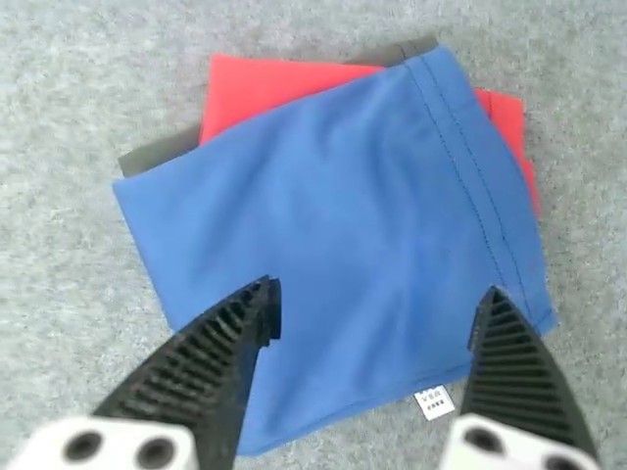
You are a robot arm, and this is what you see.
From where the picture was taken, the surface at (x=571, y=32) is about 24.3 cm away.
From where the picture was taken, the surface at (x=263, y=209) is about 20.0 cm away.
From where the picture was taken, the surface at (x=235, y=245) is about 20.2 cm away.
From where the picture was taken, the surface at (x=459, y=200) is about 18.9 cm away.
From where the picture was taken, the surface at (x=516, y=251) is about 19.1 cm away.
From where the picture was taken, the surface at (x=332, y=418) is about 19.3 cm away.
